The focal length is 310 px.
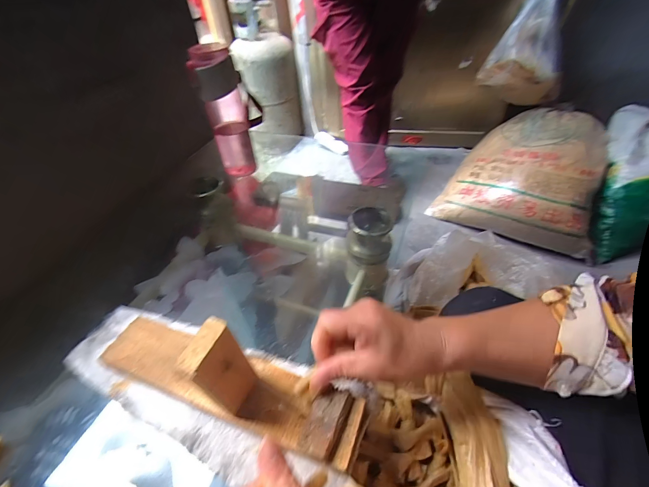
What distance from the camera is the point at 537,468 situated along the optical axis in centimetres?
32.5

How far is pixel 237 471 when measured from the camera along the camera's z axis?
0.27m

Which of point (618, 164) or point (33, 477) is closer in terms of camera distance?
point (33, 477)

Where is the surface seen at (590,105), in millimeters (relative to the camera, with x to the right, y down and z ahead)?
(1115, -579, 1316)

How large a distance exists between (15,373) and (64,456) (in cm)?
14.0

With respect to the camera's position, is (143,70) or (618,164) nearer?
(143,70)

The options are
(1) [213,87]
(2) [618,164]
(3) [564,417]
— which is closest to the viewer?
(3) [564,417]

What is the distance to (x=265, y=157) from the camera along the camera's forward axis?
1.70m

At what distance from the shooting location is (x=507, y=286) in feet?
2.47

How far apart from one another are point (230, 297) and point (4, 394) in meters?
0.25

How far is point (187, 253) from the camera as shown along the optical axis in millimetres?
476

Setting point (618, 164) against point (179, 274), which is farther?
point (618, 164)

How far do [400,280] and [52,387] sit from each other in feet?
2.40

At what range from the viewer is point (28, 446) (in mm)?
298

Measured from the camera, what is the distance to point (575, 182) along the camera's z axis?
987 millimetres

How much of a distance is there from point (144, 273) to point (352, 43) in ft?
3.11

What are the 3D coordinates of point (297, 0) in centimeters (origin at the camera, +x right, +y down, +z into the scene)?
(-11.6, -105.2, 135.9)

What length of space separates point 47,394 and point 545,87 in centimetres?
168.8

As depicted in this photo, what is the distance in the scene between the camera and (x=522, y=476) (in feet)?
1.05

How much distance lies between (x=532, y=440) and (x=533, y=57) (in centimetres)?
131.9

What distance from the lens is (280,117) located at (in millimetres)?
1590

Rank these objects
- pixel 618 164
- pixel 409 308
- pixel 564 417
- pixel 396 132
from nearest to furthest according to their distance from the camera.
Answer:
pixel 564 417 → pixel 409 308 → pixel 618 164 → pixel 396 132

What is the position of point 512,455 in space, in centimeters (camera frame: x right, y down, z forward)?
(20.3, 22.8, 33.8)
